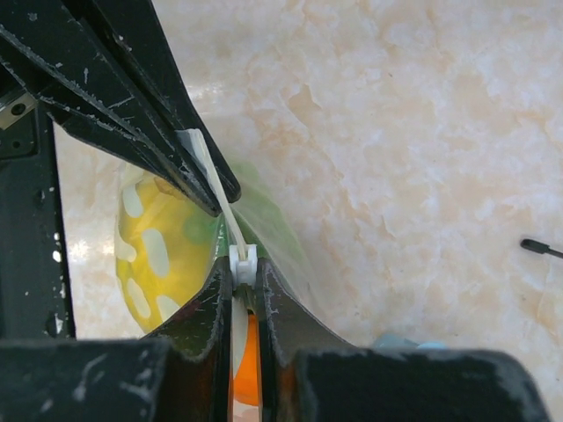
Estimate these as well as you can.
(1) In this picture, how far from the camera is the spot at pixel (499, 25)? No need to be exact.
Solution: 42 cm
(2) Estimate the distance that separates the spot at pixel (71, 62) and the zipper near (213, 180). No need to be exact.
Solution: 6 cm
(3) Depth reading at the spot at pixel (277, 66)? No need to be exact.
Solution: 38 cm
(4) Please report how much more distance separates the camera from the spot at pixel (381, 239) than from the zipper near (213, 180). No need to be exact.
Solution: 25 cm
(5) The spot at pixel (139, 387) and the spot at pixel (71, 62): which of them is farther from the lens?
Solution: the spot at pixel (71, 62)
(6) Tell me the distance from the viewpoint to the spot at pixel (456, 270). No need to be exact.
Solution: 39 cm
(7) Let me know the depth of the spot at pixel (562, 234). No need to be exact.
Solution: 41 cm
